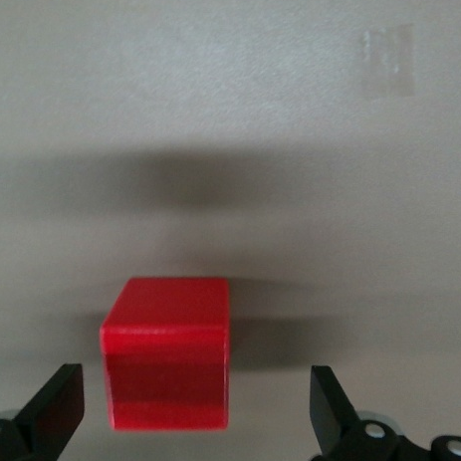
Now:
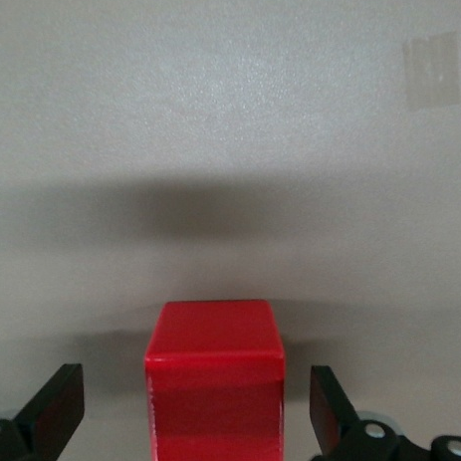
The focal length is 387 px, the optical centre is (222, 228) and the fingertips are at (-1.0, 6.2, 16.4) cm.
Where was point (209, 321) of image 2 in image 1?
[168, 295]
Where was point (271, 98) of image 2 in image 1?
[230, 85]
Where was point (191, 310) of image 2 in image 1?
[152, 285]
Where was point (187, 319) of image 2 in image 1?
[147, 294]
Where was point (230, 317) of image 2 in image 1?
[189, 291]
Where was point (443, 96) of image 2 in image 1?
[398, 87]
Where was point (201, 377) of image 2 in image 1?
[152, 347]
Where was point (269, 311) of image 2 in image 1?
[224, 288]
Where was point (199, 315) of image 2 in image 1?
[161, 289]
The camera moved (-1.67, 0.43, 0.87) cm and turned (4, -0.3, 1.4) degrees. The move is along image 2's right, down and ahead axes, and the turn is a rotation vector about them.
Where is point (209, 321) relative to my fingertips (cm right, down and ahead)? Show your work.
Match in image 1: (168, 295)
Lens distortion: small
Without the rotation = (168, 295) rotated by (-4, 0.3, -1.4) degrees = (171, 324)
Parallax in x = 171 - 209 = -38 px
Pixels from centre = 171 - 222 = -51 px
Depth = (focal length * move right - pixels from centre * move ahead) / parallax = (387 * (-1.67) - (-51) * 0.87) / (-38) = (-646.29 - (-44.37)) / (-38) = -601.92 / (-38) = 15.8 cm
Right of the camera = (x - centre x) * depth / focal length = (209 - 222) * 15.8 / 387 = -0.5 cm
Down from the camera = (y - centre y) * depth / focal length = (321 - 228) * 15.8 / 387 = 3.8 cm
From the fingertips = (right, down, depth) - fingertips = (-0.5, 3.8, 15.8) - (-1.0, 6.2, 16.4) = (0.5, -2.4, -0.6) cm
Would closing now pinch that exact spot? no
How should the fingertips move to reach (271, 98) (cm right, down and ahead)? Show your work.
Match in image 1: (230, 85)
Lens distortion: small
Without the rotation = (230, 85) rotated by (-4, 0.3, -1.4) degrees = (229, 115)
Parallax in x = 229 - 271 = -42 px
Pixels from centre = 229 - 222 = 7 px
Depth = (focal length * move right - pixels from centre * move ahead) / parallax = (387 * (-1.67) - 7 * 0.87) / (-42) = (-646.29 - 6.09) / (-42) = -652.38 / (-42) = 15.5 cm
Right of the camera = (x - centre x) * depth / focal length = (271 - 222) * 15.5 / 387 = 2.0 cm
Down from the camera = (y - centre y) * depth / focal length = (98 - 228) * 15.5 / 387 = -5.2 cm
From the fingertips = (right, down, depth) - fingertips = (2.0, -5.2, 15.5) - (-1.0, 6.2, 16.4) = (3.0, -11.4, -0.9) cm
Would closing now pinch that exact spot? no
